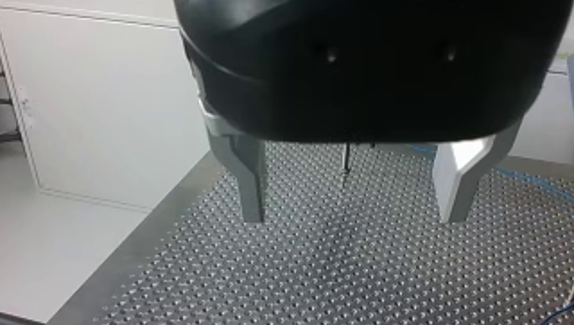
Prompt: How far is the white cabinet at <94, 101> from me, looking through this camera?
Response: Around 1828 millimetres.

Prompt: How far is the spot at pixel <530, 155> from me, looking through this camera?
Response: Around 1471 millimetres.

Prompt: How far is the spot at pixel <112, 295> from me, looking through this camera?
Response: Around 666 millimetres.

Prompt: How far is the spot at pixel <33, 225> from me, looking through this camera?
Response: Around 1954 millimetres.

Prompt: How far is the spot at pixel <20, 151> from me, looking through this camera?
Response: Around 2410 millimetres.

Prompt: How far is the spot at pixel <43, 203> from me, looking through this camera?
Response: Around 2066 millimetres.

